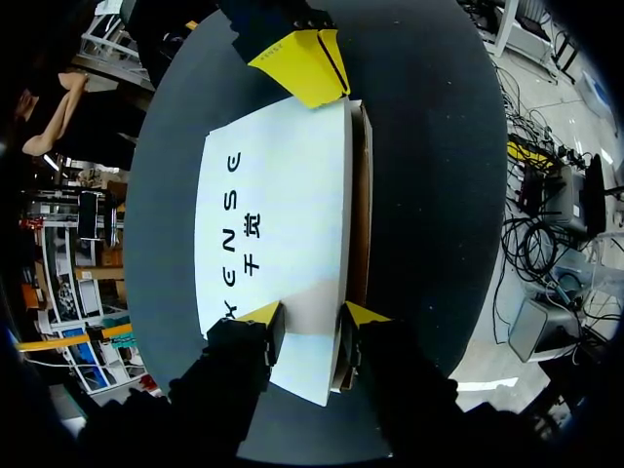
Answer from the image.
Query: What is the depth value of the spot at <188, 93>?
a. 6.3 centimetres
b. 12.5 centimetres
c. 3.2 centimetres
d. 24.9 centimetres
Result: d.
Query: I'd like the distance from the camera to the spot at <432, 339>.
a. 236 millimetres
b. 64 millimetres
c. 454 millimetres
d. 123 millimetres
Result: d.
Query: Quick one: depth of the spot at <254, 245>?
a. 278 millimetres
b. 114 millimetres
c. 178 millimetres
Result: b.
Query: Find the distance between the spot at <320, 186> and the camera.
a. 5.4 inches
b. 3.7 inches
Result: b.
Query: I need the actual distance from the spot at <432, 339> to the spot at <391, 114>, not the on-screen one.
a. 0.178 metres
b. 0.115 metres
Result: a.
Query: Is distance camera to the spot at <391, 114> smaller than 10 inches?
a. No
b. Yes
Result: b.
